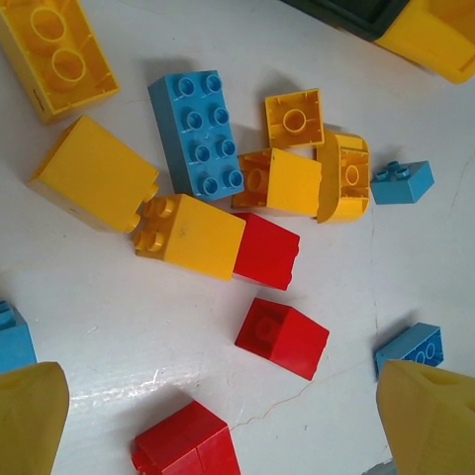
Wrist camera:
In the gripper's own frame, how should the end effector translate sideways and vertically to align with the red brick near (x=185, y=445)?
left 1.6 centimeters; down 9.8 centimeters
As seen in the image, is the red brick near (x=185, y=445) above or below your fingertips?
below
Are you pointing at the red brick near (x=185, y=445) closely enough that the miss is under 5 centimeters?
no
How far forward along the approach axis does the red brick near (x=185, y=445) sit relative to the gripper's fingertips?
5.4 centimeters
